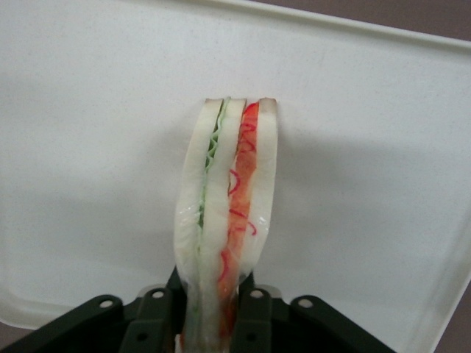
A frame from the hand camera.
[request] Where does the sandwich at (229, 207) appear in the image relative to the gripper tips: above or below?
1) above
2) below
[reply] 1
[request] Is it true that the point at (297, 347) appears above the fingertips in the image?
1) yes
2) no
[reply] 2
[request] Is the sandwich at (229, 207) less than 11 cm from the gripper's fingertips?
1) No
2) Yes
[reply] 2
